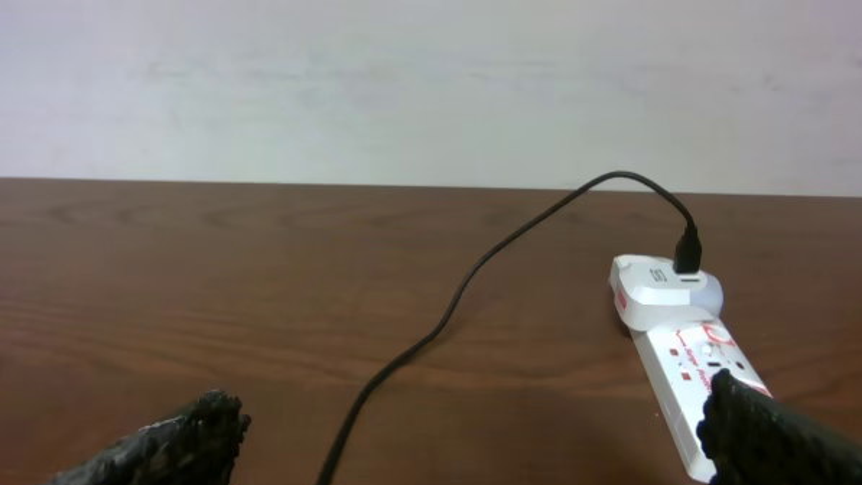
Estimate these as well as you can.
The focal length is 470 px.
In this wrist-cam shot, is the white adapter located at x=669, y=302 right of the fingers?
[1] Yes
[2] No
[1] Yes
How much distance separates the camera from the white adapter located at x=669, y=302?
[1] 6.9 inches
[2] 23.4 inches
[3] 12.7 inches
[4] 3.7 inches
[3] 12.7 inches
